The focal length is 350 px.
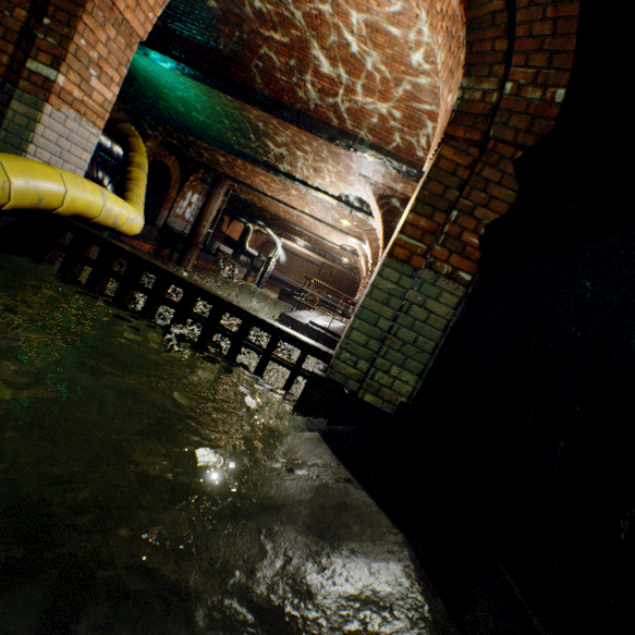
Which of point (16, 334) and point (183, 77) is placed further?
point (183, 77)

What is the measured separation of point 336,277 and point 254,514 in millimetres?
36634

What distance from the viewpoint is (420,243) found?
2777 millimetres

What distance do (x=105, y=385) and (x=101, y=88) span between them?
9.89ft

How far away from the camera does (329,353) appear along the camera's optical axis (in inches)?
121

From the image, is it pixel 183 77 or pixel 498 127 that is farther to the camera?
pixel 183 77

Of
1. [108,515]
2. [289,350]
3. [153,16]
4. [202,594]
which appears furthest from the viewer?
[289,350]

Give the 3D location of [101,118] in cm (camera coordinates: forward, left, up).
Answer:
(355, 221, 204)

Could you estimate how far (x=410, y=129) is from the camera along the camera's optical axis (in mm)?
6890

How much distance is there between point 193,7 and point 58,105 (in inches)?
206

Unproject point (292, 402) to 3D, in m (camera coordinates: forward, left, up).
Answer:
(2.89, 0.21, -0.71)

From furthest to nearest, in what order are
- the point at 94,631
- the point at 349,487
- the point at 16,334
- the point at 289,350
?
the point at 289,350 → the point at 16,334 → the point at 349,487 → the point at 94,631

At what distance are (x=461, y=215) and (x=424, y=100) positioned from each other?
469 cm

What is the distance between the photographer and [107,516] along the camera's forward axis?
118cm

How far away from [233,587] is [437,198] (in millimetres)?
2723

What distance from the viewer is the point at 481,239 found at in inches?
99.1

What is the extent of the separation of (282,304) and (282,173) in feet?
77.0

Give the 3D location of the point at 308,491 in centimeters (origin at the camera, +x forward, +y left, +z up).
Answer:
(166, 4, -84)

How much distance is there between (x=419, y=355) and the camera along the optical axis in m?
2.64

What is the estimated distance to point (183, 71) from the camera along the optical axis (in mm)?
8345

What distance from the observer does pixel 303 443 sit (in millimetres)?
2239

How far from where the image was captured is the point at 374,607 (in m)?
1.01

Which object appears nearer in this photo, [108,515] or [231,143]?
[108,515]
